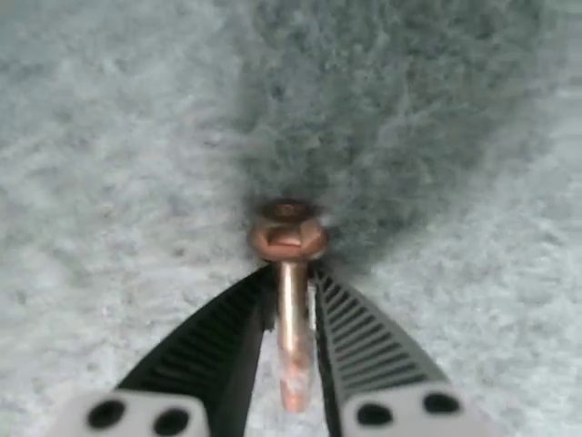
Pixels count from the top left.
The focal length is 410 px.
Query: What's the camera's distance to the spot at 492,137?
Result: Around 11.1cm.
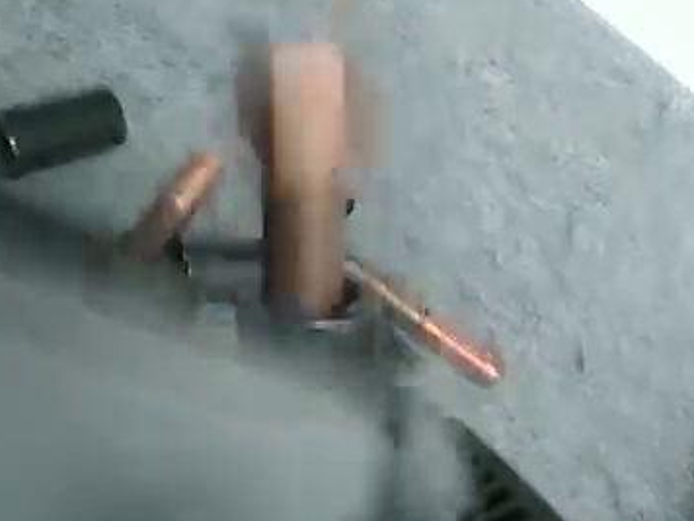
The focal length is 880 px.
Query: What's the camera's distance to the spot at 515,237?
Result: Around 30.0cm.
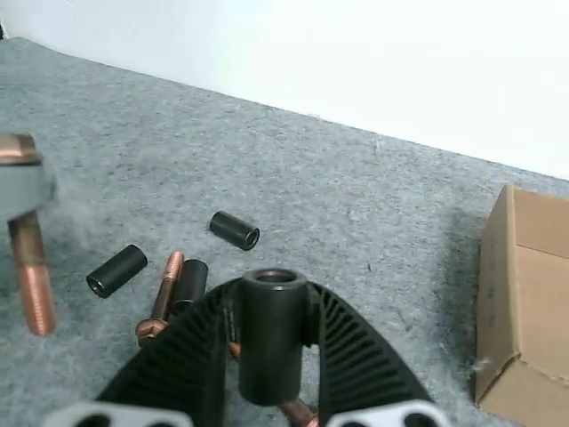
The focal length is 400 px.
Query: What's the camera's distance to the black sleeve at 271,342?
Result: Around 10.4cm.
